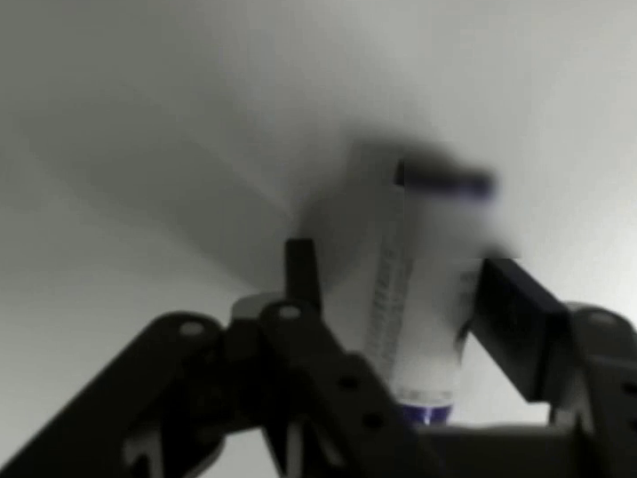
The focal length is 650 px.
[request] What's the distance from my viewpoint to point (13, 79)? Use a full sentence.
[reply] The camera sees point (13, 79) at a depth of 0.165 meters.
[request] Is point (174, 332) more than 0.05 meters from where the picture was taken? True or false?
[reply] True.
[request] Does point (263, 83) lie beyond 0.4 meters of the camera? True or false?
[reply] False.
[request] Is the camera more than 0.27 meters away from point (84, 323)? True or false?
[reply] False.
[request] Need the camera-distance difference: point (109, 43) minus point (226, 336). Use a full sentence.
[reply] The distance from the camera to point (109, 43) minus the distance to point (226, 336) comes out to 0.039 meters.
